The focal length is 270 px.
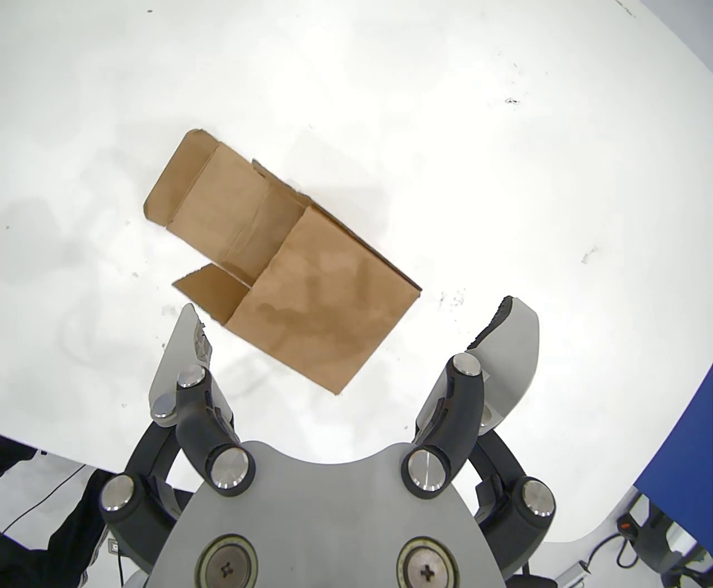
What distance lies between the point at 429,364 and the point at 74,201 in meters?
0.33

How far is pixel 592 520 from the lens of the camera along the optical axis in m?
0.34

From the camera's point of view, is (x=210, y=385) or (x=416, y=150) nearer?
(x=210, y=385)

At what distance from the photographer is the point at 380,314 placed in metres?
0.15

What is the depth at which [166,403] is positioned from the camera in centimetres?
7.8

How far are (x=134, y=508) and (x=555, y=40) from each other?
36.6 centimetres

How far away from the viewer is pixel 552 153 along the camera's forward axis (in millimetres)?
211

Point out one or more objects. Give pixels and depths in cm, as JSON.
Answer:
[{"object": "brown cardboard carton", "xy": [311, 289], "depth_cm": 14.3}]

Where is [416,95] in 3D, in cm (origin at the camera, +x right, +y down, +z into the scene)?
(6.2, -14.9, 19.5)

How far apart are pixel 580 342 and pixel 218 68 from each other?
0.41 metres

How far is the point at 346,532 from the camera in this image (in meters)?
0.05

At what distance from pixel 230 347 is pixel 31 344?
17.1 centimetres

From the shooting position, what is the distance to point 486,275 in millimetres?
237

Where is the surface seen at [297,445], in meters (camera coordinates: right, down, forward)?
(-0.039, 0.156, 0.269)

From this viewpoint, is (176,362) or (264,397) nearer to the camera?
(176,362)

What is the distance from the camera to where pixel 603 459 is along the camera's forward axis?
0.31 m

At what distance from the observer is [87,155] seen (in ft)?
0.62

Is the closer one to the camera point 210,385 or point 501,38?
point 210,385
